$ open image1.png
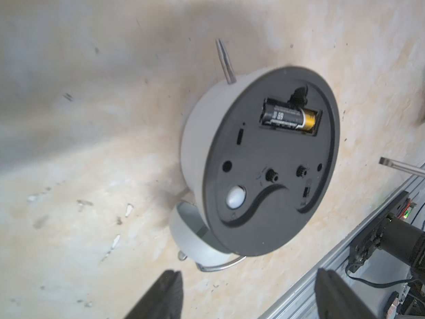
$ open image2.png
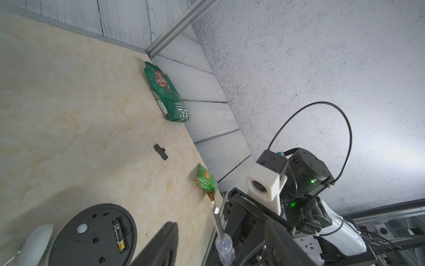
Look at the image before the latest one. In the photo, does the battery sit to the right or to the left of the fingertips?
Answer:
right
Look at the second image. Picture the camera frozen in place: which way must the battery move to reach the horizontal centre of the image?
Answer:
right
